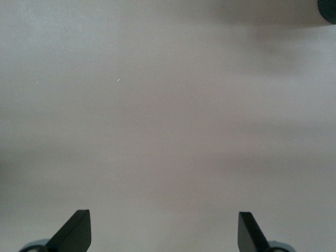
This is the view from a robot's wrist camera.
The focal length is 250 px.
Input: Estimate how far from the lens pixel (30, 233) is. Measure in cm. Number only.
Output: 64.9
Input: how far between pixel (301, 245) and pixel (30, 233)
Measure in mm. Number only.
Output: 702
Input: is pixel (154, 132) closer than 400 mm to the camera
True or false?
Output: false
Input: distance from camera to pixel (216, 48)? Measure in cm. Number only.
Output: 52.6
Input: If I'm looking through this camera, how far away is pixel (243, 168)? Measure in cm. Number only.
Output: 59.1
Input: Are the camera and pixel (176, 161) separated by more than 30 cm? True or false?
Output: true
